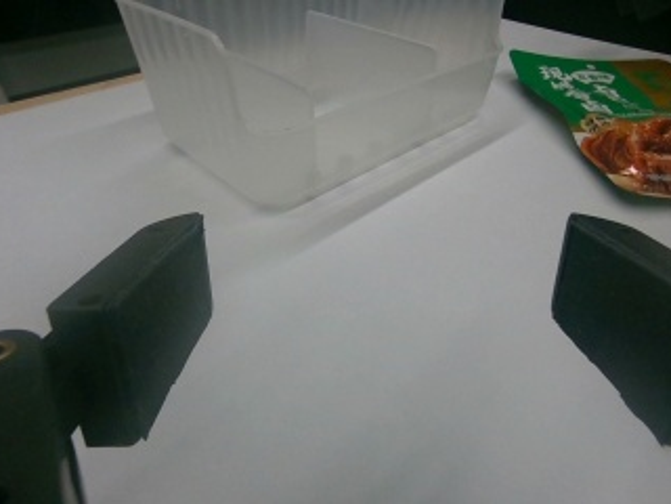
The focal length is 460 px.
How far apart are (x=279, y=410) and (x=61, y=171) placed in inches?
9.03

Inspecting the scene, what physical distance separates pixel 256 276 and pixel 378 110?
0.120m

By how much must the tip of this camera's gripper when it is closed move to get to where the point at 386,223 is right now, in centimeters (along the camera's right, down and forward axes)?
(1.9, -1.1, 14.3)

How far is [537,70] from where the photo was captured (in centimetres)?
40.0

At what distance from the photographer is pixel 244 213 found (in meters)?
0.258

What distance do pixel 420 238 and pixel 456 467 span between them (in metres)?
0.122

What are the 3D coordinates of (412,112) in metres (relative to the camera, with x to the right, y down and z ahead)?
(0.049, -0.088, 0.286)

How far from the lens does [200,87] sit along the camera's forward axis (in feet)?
0.791

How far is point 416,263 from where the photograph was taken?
0.226 m

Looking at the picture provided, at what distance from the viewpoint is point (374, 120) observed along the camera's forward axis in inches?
10.41

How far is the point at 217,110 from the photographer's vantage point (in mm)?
239

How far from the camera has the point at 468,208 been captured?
263mm

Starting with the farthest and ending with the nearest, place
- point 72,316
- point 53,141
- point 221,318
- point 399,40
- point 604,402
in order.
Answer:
point 53,141 > point 399,40 > point 221,318 > point 604,402 > point 72,316

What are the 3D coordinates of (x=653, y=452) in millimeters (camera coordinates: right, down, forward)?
(109, 69, 150)

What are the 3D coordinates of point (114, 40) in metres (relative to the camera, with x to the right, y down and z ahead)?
(-0.811, -0.774, 1.695)

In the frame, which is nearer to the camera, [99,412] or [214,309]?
[99,412]

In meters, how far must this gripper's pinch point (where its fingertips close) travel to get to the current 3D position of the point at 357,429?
0.083

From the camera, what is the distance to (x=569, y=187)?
11.06 inches

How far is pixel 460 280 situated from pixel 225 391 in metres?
0.117

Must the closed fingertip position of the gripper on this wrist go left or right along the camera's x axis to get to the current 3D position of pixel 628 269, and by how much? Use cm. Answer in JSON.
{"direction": "right", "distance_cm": 4.0}

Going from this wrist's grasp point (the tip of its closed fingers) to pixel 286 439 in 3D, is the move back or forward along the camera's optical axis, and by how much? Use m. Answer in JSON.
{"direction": "forward", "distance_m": 0.047}

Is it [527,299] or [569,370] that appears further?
[527,299]

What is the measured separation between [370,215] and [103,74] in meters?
1.801

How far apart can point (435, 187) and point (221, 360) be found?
6.58 inches

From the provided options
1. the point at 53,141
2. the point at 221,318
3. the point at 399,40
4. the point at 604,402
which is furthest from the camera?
the point at 53,141

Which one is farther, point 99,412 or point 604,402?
point 604,402

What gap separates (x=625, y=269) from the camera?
75 millimetres
